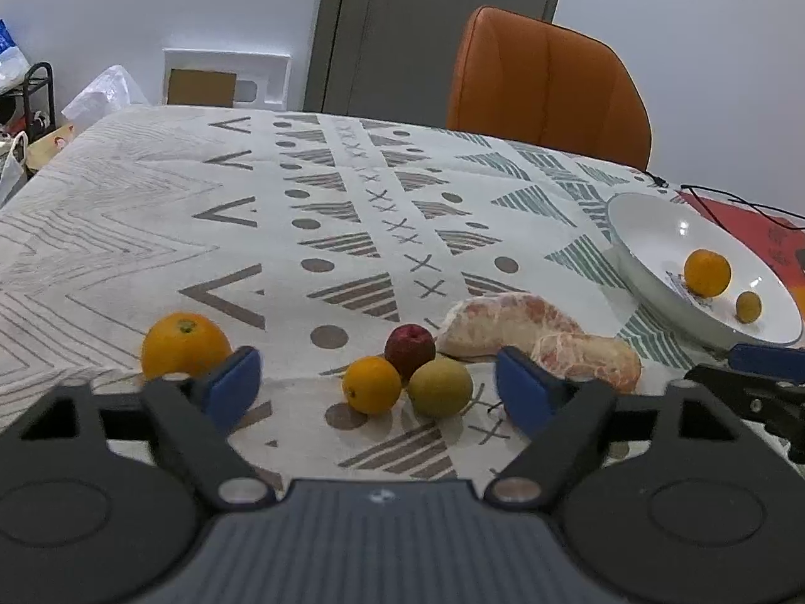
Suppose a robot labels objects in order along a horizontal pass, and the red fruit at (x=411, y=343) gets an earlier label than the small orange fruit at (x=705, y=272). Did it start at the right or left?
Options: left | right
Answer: left
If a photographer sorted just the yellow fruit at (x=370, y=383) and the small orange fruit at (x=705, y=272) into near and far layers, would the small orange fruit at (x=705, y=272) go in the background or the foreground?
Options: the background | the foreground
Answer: the background
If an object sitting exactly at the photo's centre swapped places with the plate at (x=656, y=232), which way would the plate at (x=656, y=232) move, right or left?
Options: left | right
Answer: left
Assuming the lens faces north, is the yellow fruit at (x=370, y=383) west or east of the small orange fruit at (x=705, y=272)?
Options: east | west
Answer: west
